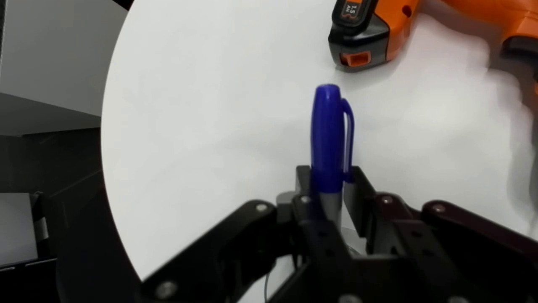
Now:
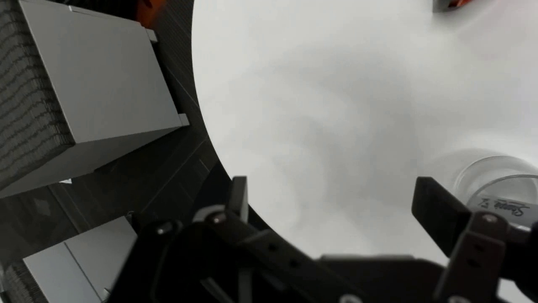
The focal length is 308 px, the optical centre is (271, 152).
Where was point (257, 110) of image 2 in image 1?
[158, 106]
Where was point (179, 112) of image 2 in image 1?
hidden
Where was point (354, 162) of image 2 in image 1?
[226, 190]
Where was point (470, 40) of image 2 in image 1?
[362, 106]
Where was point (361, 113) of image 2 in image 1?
[249, 143]
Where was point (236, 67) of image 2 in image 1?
[156, 58]
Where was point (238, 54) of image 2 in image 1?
[163, 46]
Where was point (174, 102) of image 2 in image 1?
hidden
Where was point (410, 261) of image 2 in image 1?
on the gripper
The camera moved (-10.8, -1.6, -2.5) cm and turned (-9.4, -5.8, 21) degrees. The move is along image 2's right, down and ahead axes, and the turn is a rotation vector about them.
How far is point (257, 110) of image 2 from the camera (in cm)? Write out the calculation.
Same point in image 1: (158, 106)
Lens distortion: small
With the camera's turn undone = (158, 106) rotated by (9.4, 5.8, -21) degrees = (171, 95)
Disparity in x = 171 - 257 = -86 px
Pixels from centre = 171 - 271 = -100 px
Depth = (focal length · move right - pixels from centre · move ahead) / disparity = (308 · (-10.8) - (-100) · (-2.5)) / (-86) = (-3326.4 - 250) / (-86) = -3576.4 / (-86) = 41.6 cm
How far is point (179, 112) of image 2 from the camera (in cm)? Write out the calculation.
Same point in image 1: hidden, so can't triangulate
Estimated depth ≈ 134.6 cm
